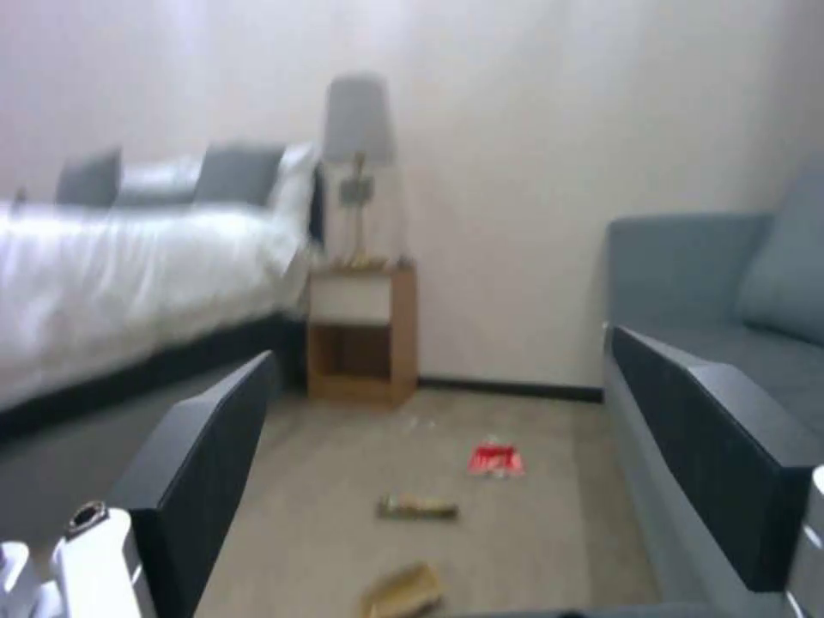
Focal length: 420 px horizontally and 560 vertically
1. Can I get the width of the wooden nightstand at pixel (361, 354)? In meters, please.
That'd be about 0.478 m.
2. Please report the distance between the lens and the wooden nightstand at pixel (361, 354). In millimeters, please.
Roughly 2051 mm from the viewpoint.
